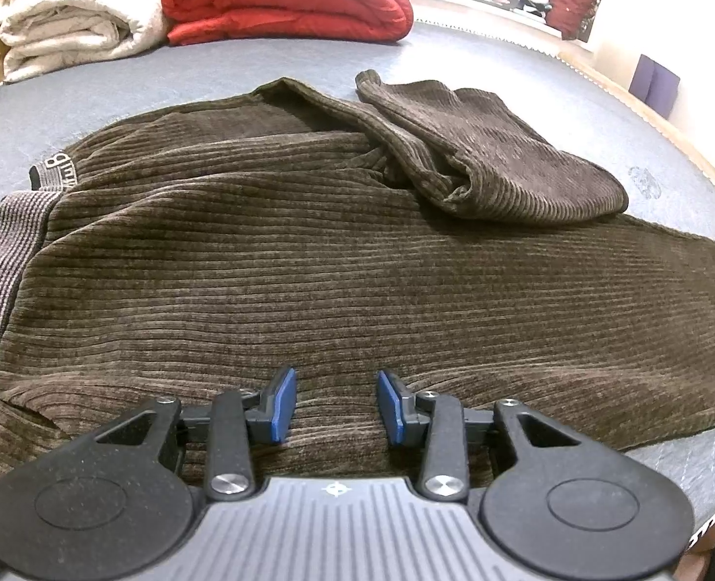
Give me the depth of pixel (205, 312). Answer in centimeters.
18.2

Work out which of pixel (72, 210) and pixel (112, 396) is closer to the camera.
pixel (112, 396)

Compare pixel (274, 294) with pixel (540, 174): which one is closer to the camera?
pixel (274, 294)

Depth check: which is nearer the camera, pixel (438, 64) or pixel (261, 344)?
pixel (261, 344)

